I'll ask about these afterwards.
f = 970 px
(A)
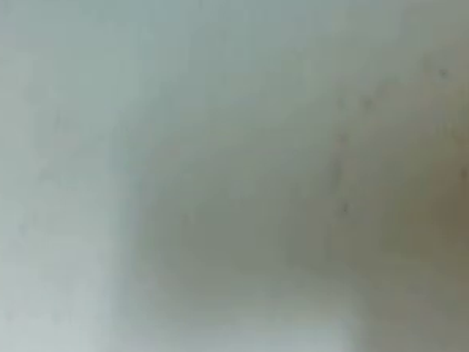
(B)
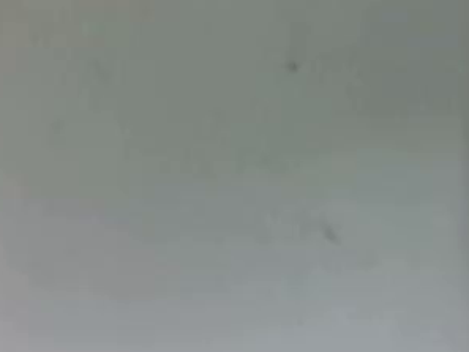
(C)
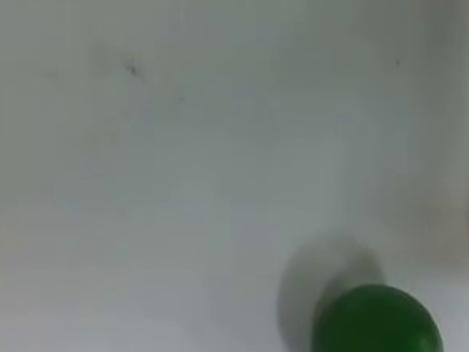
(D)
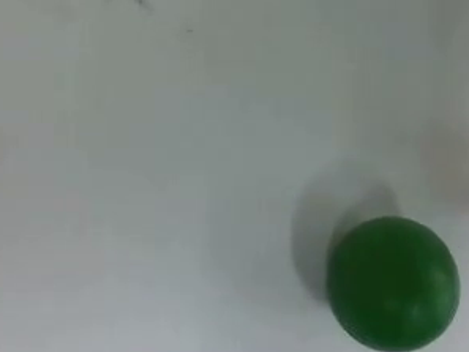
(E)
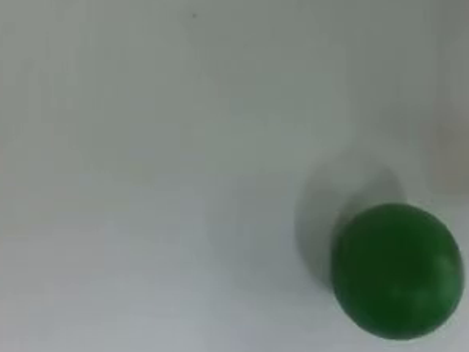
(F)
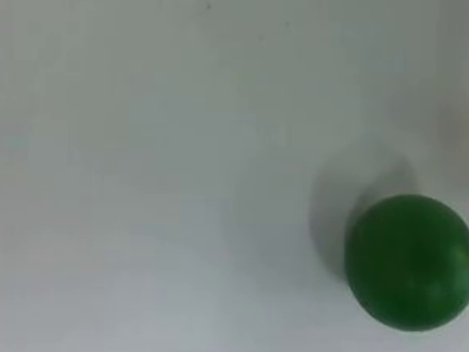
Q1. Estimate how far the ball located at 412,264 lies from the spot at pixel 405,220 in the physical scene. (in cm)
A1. 1.5cm.

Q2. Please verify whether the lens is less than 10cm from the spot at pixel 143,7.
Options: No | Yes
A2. No

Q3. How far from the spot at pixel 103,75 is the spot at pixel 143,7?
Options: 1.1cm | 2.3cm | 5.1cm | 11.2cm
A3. 2.3cm

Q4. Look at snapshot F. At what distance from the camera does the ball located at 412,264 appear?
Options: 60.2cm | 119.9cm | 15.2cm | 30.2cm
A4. 30.2cm

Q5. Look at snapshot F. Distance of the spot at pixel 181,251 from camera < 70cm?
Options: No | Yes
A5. Yes

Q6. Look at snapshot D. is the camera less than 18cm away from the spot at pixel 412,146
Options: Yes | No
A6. No

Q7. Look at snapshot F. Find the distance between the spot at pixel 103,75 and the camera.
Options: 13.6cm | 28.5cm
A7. 28.5cm

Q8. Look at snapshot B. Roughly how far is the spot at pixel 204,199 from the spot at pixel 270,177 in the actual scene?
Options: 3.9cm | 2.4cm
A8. 2.4cm

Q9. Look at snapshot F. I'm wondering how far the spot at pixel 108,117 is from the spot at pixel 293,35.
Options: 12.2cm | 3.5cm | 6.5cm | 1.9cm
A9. 6.5cm

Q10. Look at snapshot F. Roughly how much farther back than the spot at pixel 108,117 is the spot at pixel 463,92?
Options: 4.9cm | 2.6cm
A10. 4.9cm

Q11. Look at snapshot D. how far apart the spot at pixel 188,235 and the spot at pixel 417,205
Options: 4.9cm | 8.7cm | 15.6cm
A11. 8.7cm

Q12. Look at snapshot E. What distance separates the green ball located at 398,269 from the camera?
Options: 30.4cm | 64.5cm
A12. 30.4cm

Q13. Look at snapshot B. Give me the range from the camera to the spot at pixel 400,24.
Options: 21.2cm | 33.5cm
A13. 33.5cm

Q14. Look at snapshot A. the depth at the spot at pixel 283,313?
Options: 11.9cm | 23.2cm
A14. 11.9cm

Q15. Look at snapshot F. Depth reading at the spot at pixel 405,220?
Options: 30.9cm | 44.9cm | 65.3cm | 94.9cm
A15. 30.9cm

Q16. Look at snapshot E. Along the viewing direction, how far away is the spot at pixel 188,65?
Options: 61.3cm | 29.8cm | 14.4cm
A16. 29.8cm

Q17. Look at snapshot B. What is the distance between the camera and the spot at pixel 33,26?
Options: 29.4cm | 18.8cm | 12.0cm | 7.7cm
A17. 29.4cm

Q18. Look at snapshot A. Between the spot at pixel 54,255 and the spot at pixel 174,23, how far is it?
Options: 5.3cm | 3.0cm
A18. 3.0cm

